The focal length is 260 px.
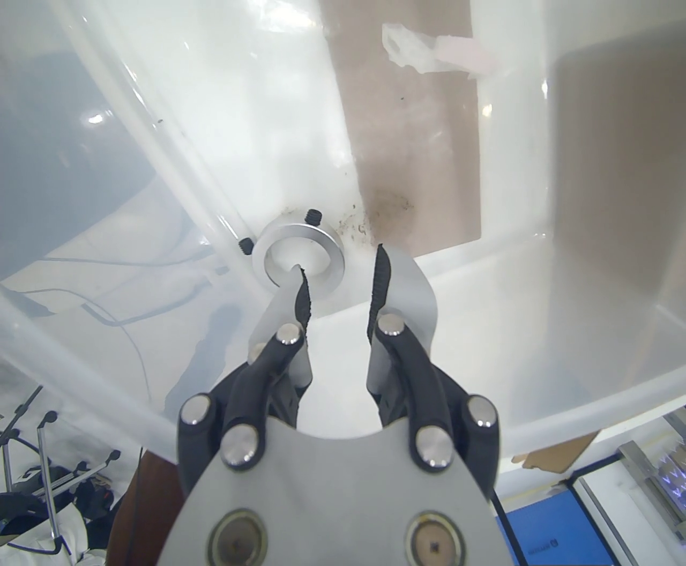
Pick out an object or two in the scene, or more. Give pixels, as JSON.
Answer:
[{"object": "clear tub", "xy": [601, 215]}, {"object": "metal ring", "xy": [321, 237]}]

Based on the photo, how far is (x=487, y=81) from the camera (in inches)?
4.27

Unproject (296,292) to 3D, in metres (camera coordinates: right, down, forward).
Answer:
(-0.019, 0.009, 0.109)

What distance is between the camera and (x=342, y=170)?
0.126 metres

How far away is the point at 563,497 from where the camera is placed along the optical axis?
288.1 centimetres

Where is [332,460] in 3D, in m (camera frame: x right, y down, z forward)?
(-0.002, 0.042, 0.055)

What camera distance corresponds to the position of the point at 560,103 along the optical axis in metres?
0.108

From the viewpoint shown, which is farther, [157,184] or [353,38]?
[157,184]

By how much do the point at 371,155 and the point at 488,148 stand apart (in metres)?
0.059

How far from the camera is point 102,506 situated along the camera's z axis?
1459 mm

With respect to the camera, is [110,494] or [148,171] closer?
[148,171]

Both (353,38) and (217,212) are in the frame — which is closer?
(353,38)

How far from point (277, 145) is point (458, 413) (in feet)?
0.412

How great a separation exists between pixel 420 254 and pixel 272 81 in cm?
11.5

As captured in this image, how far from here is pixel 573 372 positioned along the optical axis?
4.07 inches

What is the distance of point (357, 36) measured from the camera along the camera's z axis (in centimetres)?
9.7

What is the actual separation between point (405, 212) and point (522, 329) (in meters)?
0.090

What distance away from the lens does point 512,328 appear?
14.1 cm
